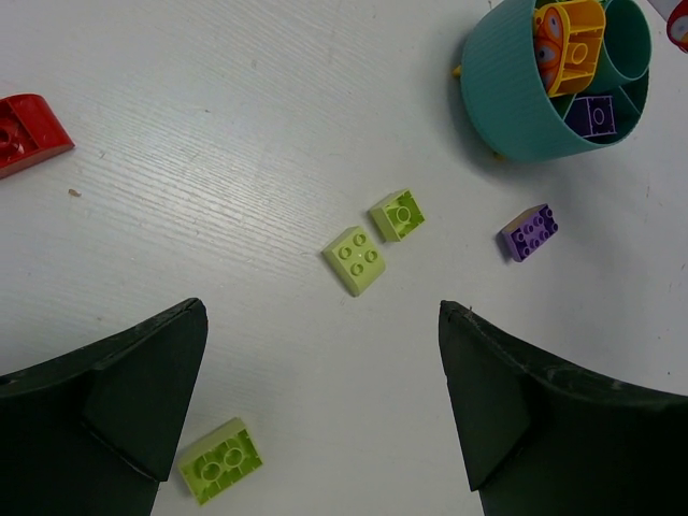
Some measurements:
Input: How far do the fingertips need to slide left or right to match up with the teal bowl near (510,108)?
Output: The lateral offset of the teal bowl near (510,108) from the gripper fingertips is 0.143 m right.
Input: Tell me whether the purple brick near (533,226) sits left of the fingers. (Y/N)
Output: N
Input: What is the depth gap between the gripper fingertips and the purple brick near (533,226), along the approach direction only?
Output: For the fingertips to be even with the purple brick near (533,226), the arm must advance 0.206 m.
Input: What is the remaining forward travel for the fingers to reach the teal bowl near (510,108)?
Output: Along the tool axis, the teal bowl near (510,108) sits beyond the tool tip by 0.226 m.
